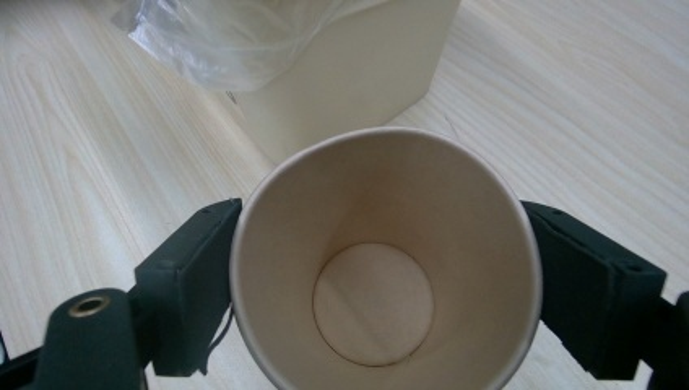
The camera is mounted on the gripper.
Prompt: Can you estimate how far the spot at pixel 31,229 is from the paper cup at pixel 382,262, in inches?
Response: 8.8 in.

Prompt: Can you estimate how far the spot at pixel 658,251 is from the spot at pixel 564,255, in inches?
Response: 7.8 in.

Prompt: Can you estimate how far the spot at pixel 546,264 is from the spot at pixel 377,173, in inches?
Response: 1.8 in.

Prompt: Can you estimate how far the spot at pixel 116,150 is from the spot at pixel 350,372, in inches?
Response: 9.2 in.

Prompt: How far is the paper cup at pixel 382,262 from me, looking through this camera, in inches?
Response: 5.9 in.

